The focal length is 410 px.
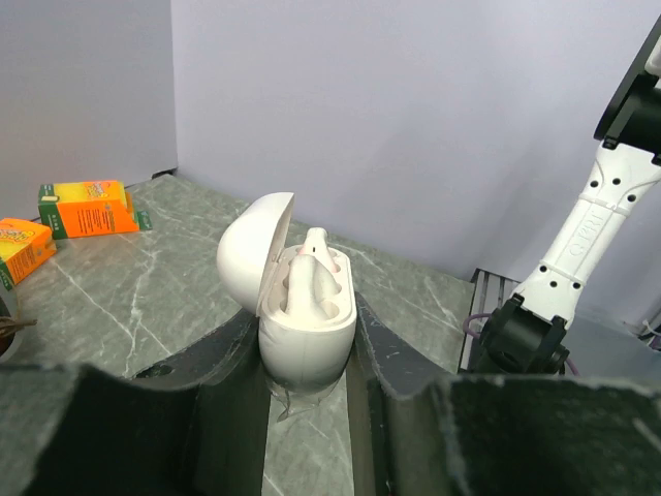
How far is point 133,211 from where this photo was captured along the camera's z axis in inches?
28.39

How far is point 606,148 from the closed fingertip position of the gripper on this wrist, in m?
0.404

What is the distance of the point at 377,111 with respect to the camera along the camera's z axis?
706mm

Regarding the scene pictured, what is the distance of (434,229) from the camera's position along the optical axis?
0.768 metres

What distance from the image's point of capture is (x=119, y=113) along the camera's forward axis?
2.535ft

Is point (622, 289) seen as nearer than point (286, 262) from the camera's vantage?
No

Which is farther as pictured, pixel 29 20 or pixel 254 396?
pixel 29 20

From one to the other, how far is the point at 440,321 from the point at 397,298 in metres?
0.079

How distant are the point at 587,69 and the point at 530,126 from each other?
3.94 inches

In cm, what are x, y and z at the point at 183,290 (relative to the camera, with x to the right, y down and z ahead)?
(-22.0, 6.1, 60.8)

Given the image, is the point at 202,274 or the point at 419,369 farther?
the point at 202,274

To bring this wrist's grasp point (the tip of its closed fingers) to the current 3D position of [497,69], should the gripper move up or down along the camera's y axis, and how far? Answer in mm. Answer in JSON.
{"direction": "up", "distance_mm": 290}

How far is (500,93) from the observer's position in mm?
617

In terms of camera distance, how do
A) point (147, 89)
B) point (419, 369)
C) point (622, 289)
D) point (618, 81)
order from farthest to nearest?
point (147, 89)
point (622, 289)
point (618, 81)
point (419, 369)

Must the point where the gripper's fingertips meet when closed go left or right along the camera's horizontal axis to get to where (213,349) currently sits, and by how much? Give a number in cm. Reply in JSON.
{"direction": "left", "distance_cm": 2.0}

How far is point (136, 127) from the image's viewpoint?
0.820 meters

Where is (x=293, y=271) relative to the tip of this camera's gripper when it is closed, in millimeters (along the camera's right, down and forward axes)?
(-3, -12, -43)

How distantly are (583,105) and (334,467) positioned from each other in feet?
1.942

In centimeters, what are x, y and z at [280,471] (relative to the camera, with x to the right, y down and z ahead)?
(-5.0, 22.5, 40.9)

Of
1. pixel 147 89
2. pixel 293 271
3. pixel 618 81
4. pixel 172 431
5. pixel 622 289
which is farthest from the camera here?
pixel 147 89

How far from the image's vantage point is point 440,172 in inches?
27.99

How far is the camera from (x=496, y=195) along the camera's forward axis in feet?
2.272

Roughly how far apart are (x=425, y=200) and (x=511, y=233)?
0.531ft

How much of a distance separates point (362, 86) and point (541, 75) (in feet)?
0.916

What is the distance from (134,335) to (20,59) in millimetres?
450

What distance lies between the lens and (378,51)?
2.165 ft

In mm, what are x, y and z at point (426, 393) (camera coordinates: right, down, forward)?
(8, 12, 35)
